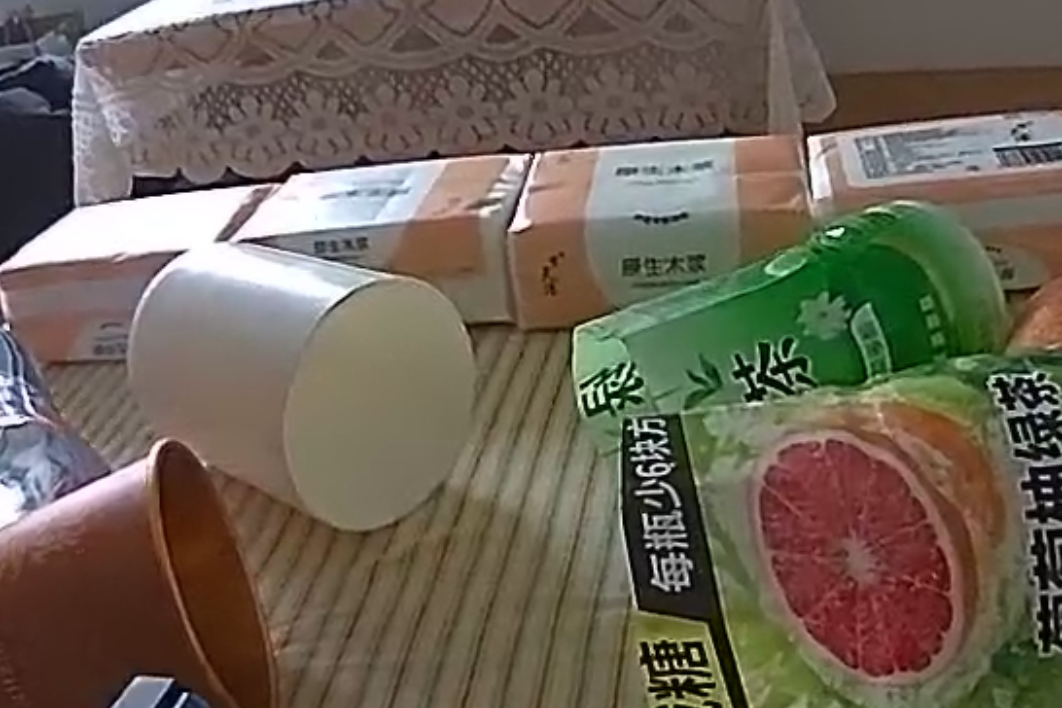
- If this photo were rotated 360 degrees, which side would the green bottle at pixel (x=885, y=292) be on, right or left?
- Right.
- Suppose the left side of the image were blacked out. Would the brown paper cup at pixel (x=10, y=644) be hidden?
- Yes.
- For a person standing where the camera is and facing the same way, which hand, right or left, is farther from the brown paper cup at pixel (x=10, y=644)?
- Right.
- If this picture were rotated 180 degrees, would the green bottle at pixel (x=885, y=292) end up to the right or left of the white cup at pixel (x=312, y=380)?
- Left.
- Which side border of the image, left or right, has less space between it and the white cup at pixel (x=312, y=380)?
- Left.
